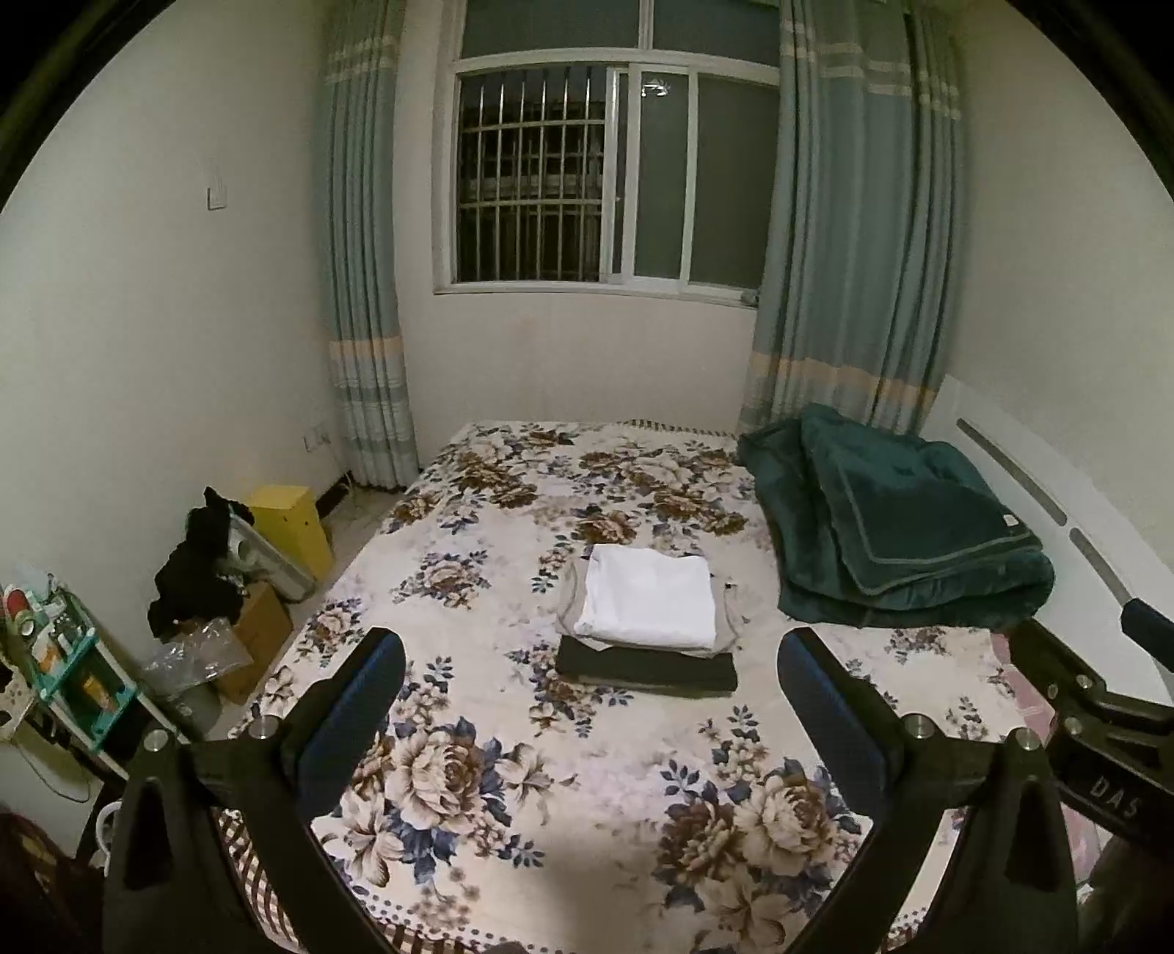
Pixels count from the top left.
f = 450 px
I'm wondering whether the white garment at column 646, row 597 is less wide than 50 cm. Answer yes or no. yes
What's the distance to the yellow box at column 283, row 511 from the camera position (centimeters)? Its depth is about 131.1 cm.
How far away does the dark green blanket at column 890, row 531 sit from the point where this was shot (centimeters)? Around 74.9 cm.
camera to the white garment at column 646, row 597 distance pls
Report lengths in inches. The camera is 28.2 in from the white garment at column 646, row 597.
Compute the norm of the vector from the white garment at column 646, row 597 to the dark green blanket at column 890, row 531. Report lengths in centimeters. They're about 51.7 cm apart.
